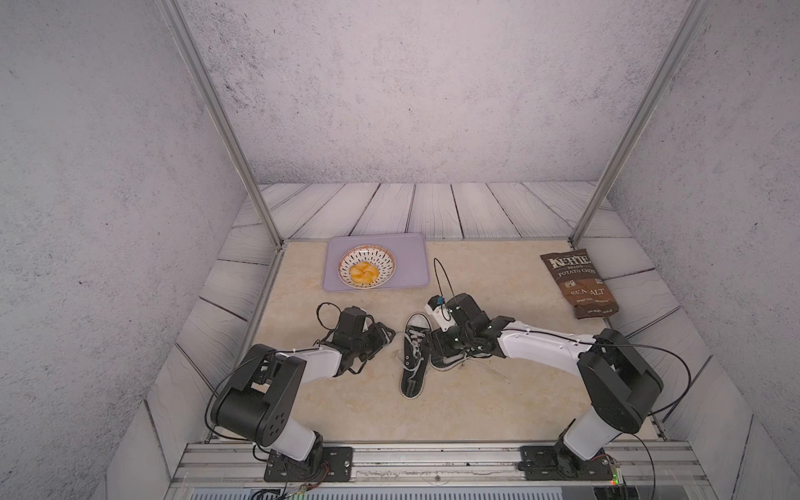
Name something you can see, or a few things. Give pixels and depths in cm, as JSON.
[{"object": "patterned ceramic bowl", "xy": [362, 266], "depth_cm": 110.6}, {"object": "aluminium front rail", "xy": [373, 463], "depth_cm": 75.7}, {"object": "brown potato chips bag", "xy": [590, 298], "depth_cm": 102.1}, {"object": "yellow bread roll", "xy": [362, 273], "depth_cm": 108.2}, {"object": "lavender tray", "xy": [383, 259], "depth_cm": 115.2}]
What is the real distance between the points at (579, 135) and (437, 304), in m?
0.68
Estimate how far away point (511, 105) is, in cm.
88.4
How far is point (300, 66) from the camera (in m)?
0.81
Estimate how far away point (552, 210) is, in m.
1.17
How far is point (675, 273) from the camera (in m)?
0.81
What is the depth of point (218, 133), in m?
0.91
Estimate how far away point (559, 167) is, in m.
1.03
